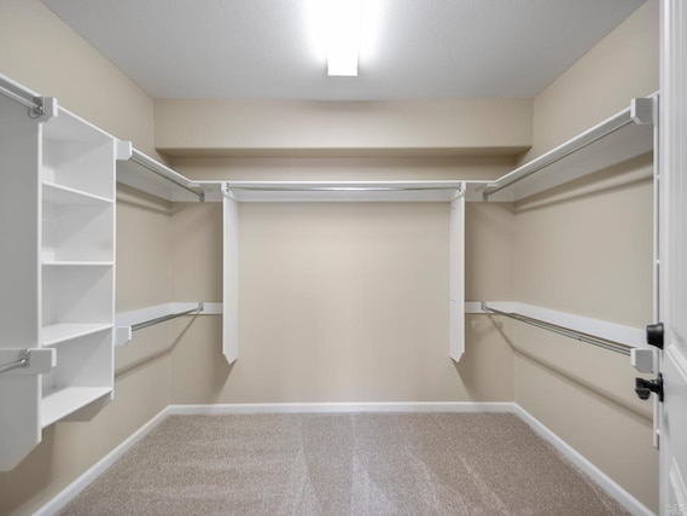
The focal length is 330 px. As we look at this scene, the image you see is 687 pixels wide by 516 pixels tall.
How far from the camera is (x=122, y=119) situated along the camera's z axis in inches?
84.8

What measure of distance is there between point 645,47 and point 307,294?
98.9 inches

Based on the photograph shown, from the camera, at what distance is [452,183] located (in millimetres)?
2385

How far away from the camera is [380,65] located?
211 cm

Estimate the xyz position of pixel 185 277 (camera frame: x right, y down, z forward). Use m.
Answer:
(-1.34, 0.16, 2.74)

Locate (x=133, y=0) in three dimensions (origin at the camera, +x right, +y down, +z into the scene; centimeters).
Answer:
(-103, -126, 158)

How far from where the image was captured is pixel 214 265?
2.75 metres

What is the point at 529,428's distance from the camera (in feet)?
8.13

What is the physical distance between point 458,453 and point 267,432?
133cm

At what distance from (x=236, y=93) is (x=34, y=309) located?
1.91 meters

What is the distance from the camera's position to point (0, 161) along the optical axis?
1229 millimetres

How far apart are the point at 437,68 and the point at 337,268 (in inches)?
63.8

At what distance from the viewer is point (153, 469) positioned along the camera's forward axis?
198cm

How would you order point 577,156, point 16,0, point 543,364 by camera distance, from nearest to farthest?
point 16,0 → point 577,156 → point 543,364

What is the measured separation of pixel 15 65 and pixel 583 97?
119 inches

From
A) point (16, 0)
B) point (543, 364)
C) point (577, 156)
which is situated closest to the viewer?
point (16, 0)

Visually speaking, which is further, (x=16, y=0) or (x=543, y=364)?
(x=543, y=364)

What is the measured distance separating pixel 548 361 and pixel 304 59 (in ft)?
8.63

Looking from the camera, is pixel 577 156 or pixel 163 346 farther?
pixel 163 346

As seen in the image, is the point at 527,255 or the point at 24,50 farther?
the point at 527,255

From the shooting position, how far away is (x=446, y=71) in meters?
2.19

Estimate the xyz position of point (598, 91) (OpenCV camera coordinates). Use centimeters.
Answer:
(148, -97, 191)

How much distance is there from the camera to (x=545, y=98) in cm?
240
